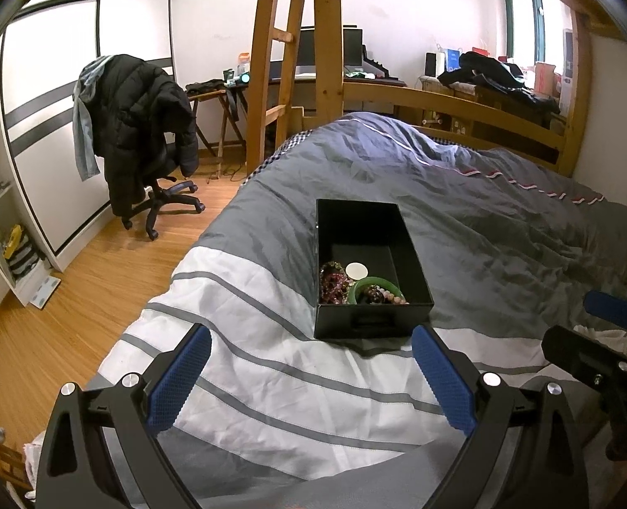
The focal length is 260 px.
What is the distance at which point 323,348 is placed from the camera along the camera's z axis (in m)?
0.246

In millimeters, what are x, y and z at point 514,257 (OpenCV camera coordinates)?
(355, 4, 351)

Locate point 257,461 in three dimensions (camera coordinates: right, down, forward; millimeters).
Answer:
(-44, 164, 150)

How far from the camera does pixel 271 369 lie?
214mm

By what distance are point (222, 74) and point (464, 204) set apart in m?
2.309

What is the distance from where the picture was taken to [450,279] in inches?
12.62

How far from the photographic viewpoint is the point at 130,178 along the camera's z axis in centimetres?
99.5

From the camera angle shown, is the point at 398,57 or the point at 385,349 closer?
the point at 385,349

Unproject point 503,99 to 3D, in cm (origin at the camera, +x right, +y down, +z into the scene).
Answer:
(76.2, -62.6, 66.9)

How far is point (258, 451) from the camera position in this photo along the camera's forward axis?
155 mm

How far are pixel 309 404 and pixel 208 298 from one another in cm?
13.7

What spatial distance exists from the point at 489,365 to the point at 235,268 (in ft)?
1.010

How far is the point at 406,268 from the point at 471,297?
10.4cm

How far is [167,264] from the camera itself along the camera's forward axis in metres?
1.144

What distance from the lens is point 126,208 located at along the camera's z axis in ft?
3.532

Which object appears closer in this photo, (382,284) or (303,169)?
(382,284)

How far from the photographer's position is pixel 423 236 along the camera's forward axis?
0.385 m

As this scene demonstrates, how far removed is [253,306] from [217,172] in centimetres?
188.7

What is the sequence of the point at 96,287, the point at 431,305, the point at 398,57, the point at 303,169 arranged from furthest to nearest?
1. the point at 398,57
2. the point at 96,287
3. the point at 303,169
4. the point at 431,305

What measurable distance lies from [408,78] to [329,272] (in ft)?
6.598

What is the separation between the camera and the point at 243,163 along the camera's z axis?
80.88 inches

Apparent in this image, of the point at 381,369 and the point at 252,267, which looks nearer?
the point at 381,369

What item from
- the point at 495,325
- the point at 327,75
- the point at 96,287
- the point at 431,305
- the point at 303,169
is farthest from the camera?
the point at 96,287
